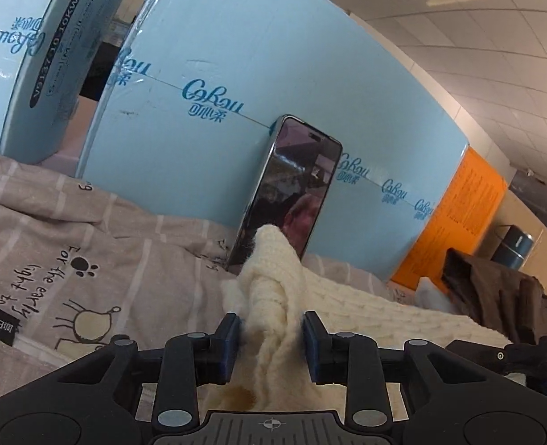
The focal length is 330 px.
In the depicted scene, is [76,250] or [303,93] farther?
[303,93]

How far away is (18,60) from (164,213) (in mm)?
194

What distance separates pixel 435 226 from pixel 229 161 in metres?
0.426

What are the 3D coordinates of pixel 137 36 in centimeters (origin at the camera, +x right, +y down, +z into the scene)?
(-10.2, -14.2, 21.0)

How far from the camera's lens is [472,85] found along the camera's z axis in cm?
344.1

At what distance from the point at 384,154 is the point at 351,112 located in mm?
76

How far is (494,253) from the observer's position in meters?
0.569

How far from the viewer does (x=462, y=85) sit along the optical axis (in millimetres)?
3624

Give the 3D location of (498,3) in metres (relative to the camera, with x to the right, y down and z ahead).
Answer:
(1.716, -1.716, 1.705)

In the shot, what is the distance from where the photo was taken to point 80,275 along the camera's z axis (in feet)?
0.624

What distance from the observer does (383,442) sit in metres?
0.050

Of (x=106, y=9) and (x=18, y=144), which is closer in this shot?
(x=18, y=144)

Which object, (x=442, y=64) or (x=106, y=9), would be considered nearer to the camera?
(x=106, y=9)

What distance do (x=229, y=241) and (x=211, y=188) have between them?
53 millimetres

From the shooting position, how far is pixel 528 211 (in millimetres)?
582

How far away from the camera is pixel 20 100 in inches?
8.16

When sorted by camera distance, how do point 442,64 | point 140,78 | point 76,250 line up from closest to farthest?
point 76,250, point 140,78, point 442,64

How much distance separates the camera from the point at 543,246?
62.0 centimetres

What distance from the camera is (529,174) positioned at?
4624mm

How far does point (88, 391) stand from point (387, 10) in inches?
154.86

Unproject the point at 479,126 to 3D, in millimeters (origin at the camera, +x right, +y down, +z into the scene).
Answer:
(3302, -1584, 4460)

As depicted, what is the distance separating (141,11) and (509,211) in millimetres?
710

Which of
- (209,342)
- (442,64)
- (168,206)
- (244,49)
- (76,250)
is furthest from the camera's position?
(442,64)
